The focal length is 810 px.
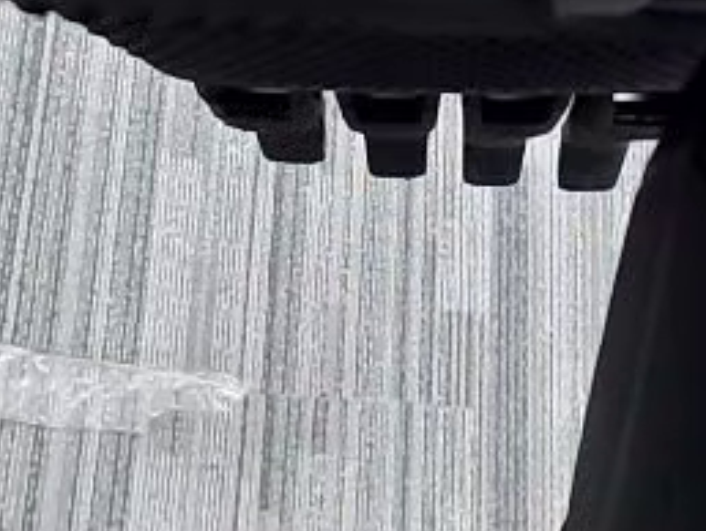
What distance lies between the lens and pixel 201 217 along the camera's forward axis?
0.65m

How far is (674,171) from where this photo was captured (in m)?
0.05

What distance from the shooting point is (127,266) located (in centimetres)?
62.8

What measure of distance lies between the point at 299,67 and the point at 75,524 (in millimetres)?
570

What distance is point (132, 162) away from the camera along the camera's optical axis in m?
0.65

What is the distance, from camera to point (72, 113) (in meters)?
0.65

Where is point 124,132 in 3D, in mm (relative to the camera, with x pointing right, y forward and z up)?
(-173, 654, 102)

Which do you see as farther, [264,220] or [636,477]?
[264,220]

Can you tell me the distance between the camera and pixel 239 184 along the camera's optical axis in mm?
662

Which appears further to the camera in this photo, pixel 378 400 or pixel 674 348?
pixel 378 400

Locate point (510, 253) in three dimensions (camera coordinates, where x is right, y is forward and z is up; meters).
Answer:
(0.138, 0.698, 0.011)

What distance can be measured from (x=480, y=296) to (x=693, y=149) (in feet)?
2.10

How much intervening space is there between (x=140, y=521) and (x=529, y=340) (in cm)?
33.0

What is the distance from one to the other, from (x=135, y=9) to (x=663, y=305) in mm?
41

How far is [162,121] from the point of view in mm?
664

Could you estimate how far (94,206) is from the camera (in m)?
0.63

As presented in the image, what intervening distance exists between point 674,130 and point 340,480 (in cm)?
59.0

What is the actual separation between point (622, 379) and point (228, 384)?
1.898ft

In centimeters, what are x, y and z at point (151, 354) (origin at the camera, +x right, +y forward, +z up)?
(-14.4, 61.4, -6.5)

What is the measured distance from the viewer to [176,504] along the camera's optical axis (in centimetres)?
59.1
